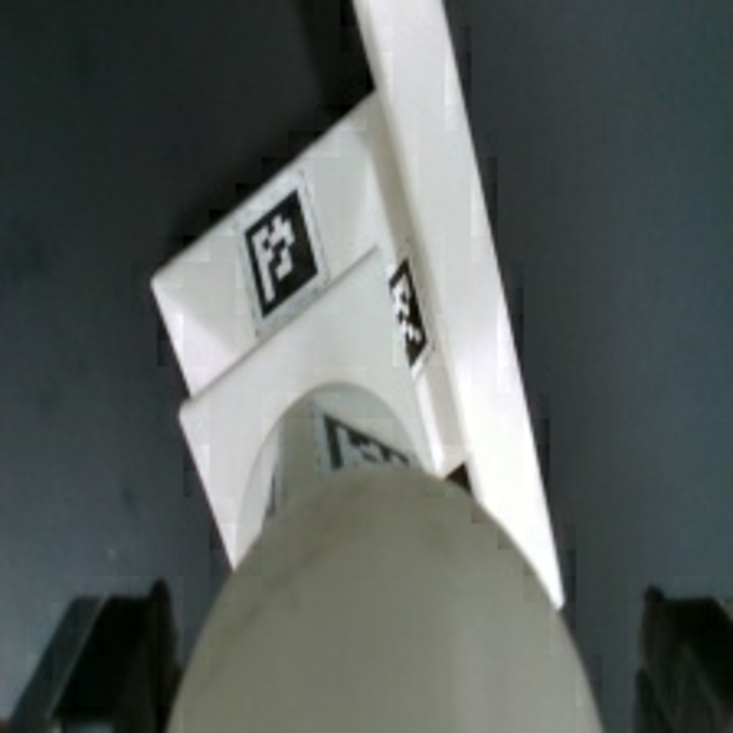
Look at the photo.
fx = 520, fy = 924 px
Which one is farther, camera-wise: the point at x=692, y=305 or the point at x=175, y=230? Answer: point at x=692, y=305
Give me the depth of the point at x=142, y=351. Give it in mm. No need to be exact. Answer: 190
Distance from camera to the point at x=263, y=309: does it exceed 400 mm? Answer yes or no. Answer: No.
